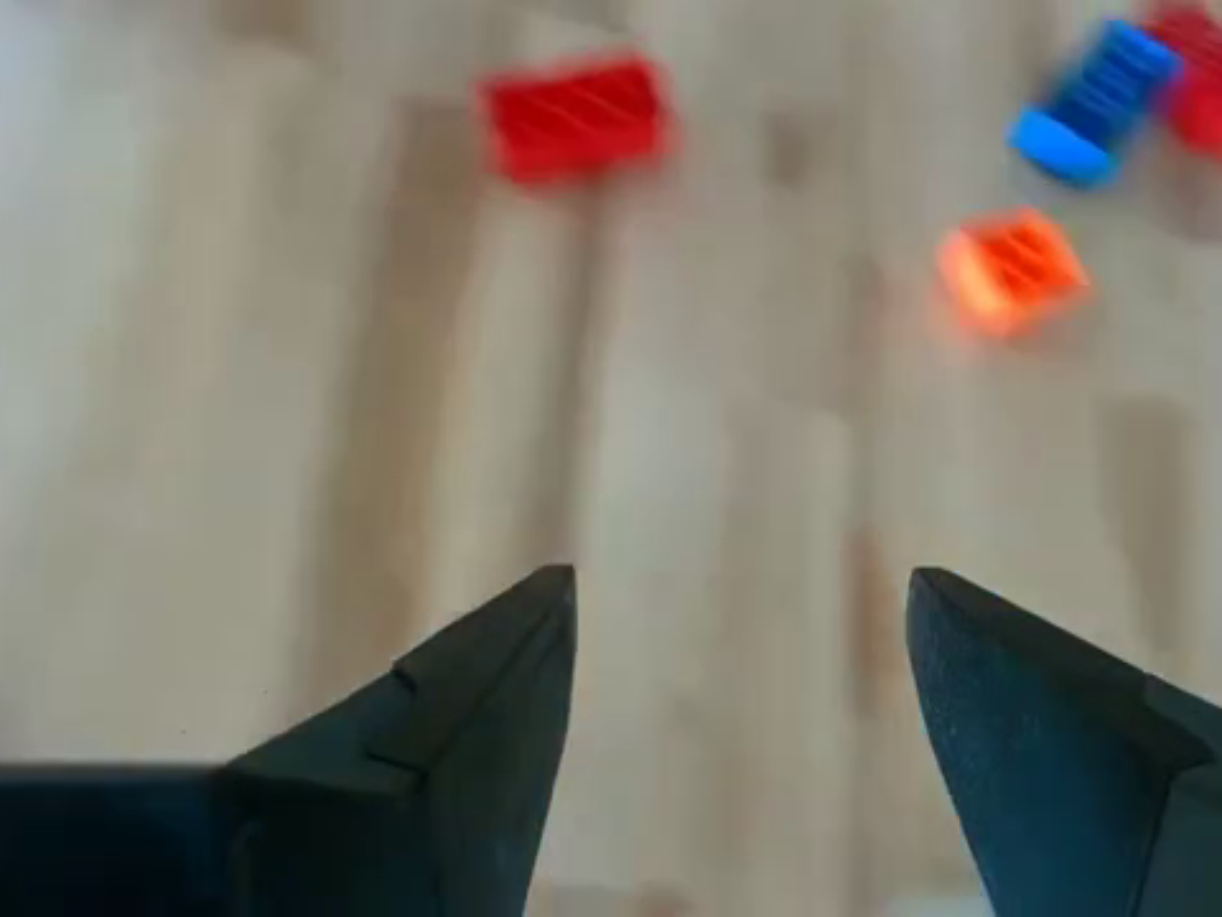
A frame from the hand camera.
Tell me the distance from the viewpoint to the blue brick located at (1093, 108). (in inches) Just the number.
12.3

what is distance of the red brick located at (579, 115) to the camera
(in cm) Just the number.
29.7

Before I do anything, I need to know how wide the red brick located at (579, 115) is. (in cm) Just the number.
3.8

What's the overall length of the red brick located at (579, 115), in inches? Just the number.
2.5

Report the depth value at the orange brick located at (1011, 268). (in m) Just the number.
0.289

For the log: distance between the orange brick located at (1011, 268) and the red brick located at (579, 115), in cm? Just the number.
16.4

